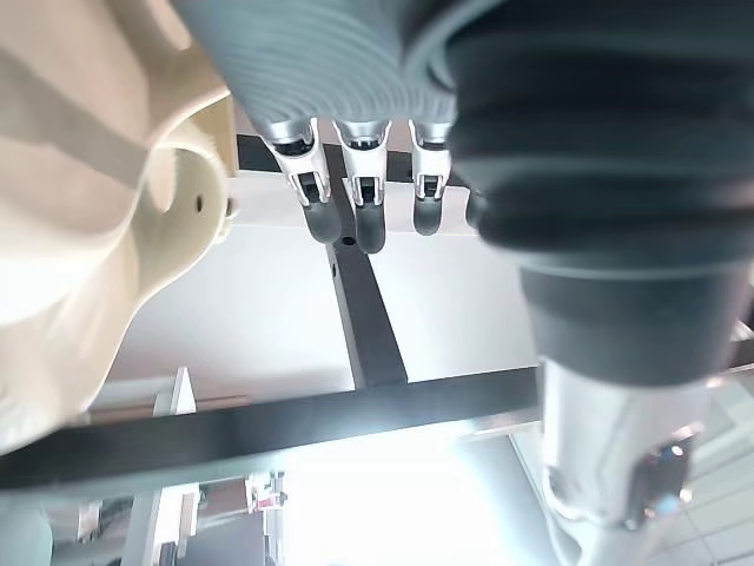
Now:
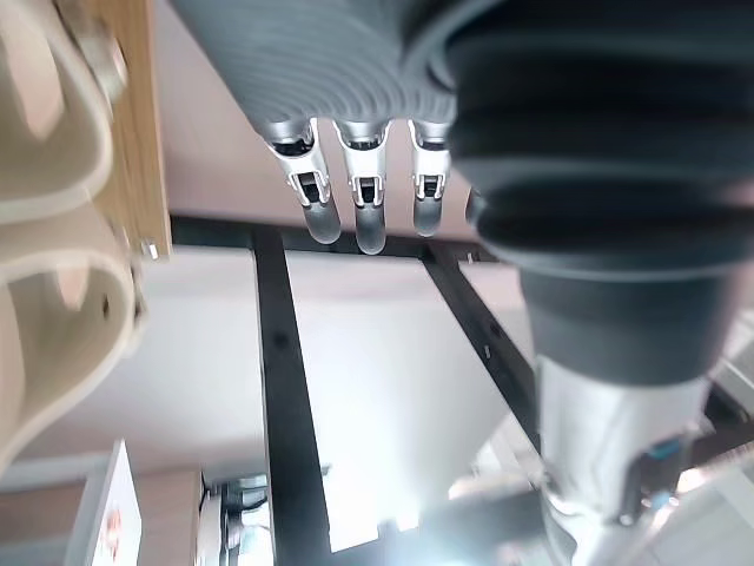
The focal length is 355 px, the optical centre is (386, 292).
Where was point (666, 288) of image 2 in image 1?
on the gripper
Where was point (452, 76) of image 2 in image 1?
on the gripper
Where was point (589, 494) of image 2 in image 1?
on the gripper
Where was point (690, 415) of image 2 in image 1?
on the gripper
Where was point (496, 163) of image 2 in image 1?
on the gripper
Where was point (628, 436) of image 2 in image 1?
on the gripper
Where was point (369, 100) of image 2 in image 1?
on the gripper
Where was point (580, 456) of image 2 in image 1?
on the gripper
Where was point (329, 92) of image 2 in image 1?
on the gripper
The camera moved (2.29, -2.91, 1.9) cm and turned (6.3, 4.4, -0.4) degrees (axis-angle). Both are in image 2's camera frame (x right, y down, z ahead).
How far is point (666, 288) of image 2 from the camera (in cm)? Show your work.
Same point in image 1: it moves with the camera, so can't triangulate
Estimated depth ≈ 5.5 cm
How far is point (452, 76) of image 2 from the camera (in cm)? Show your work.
Same point in image 1: it moves with the camera, so can't triangulate
Estimated depth ≈ 6.1 cm
